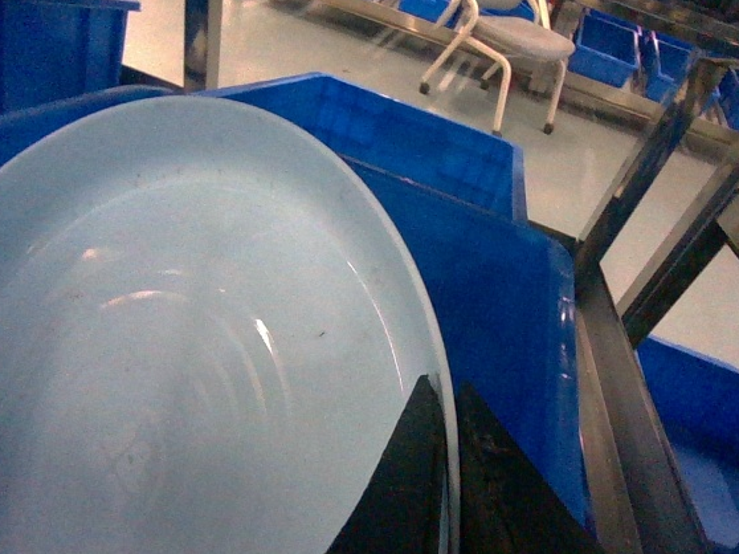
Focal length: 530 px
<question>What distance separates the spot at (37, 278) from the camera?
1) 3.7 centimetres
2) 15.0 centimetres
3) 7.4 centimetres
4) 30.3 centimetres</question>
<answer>2) 15.0 centimetres</answer>
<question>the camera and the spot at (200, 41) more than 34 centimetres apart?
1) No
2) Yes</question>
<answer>2) Yes</answer>
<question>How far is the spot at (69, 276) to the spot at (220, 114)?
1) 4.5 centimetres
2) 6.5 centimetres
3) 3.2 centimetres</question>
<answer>2) 6.5 centimetres</answer>
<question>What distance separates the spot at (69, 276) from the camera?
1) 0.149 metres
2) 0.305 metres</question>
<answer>1) 0.149 metres</answer>
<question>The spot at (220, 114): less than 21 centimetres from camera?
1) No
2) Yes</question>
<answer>2) Yes</answer>
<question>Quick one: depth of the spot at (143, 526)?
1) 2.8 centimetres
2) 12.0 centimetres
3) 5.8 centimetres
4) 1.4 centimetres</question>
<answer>2) 12.0 centimetres</answer>
